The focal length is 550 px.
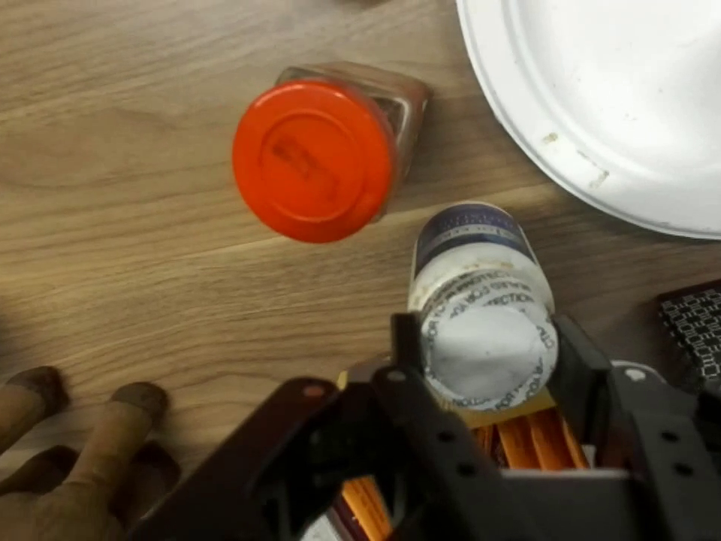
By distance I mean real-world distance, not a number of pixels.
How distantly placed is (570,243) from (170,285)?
205mm

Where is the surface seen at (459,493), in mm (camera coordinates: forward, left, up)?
(81, -15, -33)

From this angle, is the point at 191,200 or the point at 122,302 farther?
the point at 122,302

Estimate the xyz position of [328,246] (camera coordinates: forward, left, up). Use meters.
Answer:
(0.272, 0.016, 0.012)

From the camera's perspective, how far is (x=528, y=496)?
0.293 ft

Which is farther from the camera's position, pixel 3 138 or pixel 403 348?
pixel 3 138

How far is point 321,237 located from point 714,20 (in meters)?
0.17

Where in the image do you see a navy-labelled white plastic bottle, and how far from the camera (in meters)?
(478, 277), 0.154 meters

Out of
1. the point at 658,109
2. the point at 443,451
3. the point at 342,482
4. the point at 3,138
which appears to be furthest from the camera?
the point at 3,138

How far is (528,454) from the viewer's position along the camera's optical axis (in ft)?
0.66

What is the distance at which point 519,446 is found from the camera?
0.20 meters

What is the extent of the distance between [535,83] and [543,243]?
72 mm

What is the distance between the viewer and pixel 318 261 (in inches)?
10.88

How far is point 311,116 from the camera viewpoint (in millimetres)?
141

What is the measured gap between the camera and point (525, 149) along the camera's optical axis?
0.22 meters

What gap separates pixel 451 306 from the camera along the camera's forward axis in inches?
5.90

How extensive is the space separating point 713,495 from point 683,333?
0.491 ft

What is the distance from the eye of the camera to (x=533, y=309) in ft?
0.48
